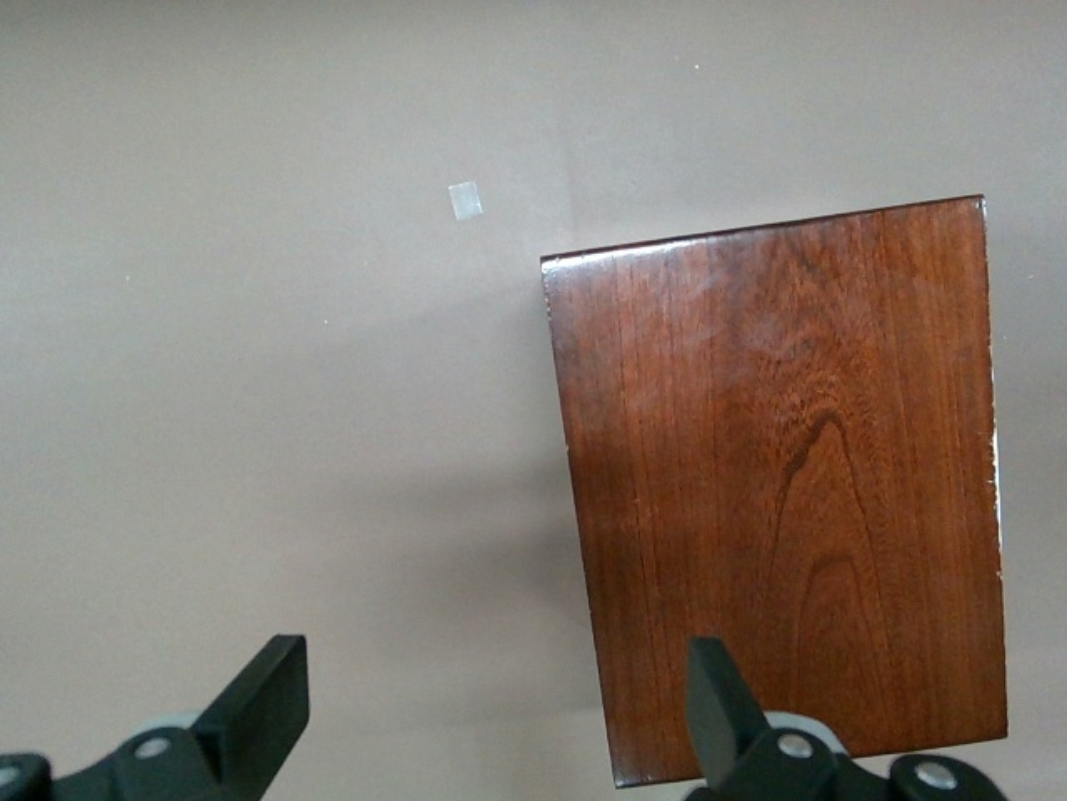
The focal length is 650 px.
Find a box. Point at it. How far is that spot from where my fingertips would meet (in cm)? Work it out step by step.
Where the fingertips would meet: at (498, 652), depth ~ 16.4 cm
Box: at (784, 484), depth ~ 38.7 cm
Ahead = object depth - fingertip depth = 38.7 - 16.4 = 22.3 cm
Right of the fingertips ~ 15.8 cm
Down from the fingertips ~ -1.6 cm
Distance = sqrt(ahead**2 + right**2 + down**2) = sqrt(22.3**2 + 15.8**2 + (-1.6)**2) = 27.4 cm
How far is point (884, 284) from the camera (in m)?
0.371
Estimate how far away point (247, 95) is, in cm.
55.2
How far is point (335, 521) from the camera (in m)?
0.607
